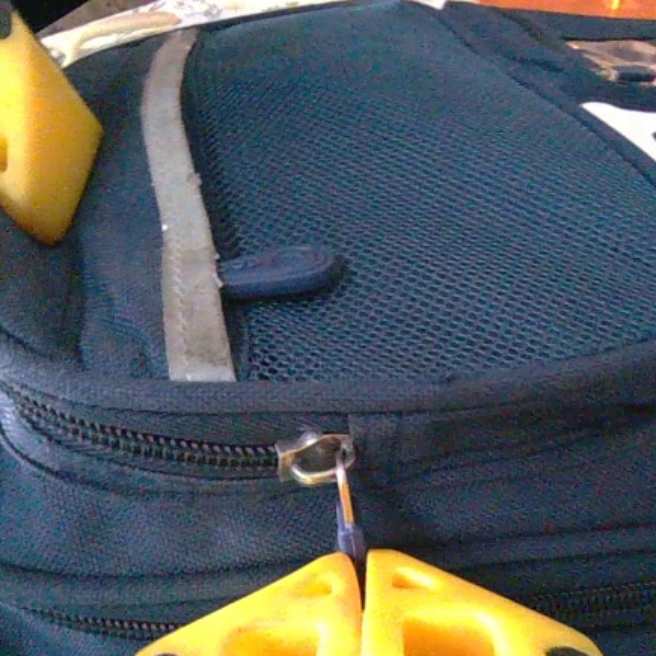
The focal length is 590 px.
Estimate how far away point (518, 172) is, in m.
0.13
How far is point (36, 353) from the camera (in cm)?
9.2
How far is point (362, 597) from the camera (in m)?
0.08
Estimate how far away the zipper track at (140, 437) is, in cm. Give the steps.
Real size ≈ 4.4 cm
Opposite edges: (17, 410), (277, 467)
Apparent size = √((277 - 17)² + (467 - 410)²) = 266 px
Distance = focal length · real size / apparent size = 590 · 4.4 / 266 = 9.8 cm
